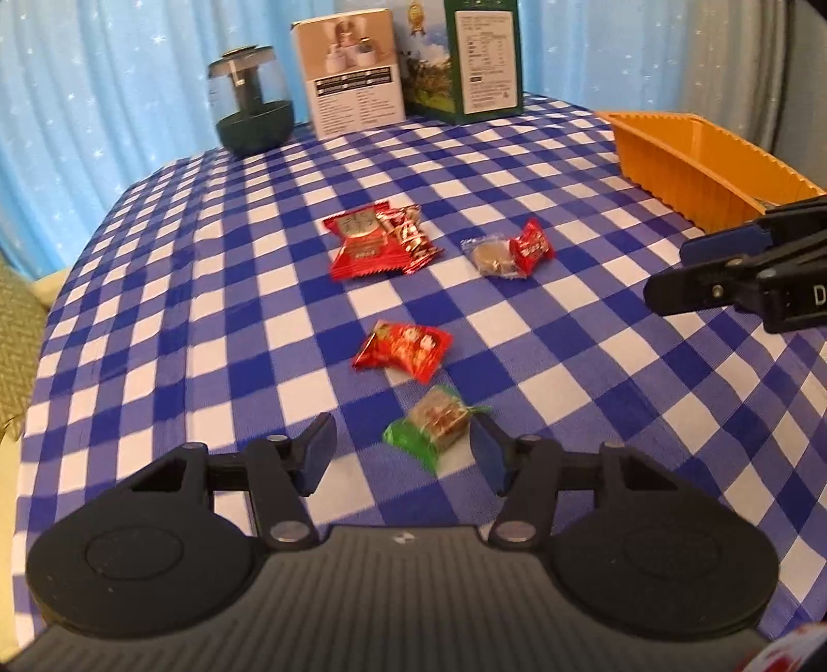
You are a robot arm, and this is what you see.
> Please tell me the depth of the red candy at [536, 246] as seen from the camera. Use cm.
23.2 cm.
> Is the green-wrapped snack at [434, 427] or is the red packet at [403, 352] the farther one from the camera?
The red packet.
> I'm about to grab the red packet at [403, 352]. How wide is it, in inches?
0.9 in.
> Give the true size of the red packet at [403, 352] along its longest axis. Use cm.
4.0 cm.
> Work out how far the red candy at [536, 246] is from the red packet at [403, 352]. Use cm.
11.6 cm.
